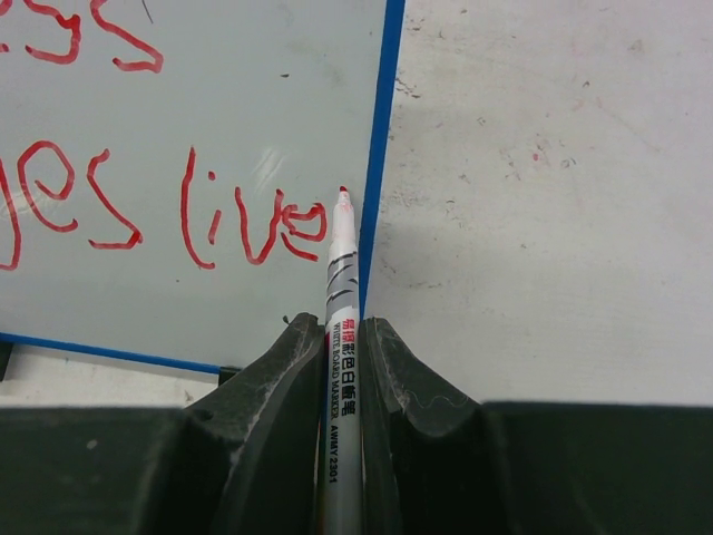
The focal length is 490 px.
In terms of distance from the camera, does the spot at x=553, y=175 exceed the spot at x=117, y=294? yes
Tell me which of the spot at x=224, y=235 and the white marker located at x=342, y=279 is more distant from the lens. the spot at x=224, y=235
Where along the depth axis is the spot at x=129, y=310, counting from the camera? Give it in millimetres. 242 mm
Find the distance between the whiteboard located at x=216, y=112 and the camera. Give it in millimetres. 182 mm
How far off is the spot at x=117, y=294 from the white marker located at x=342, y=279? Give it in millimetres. 145 mm
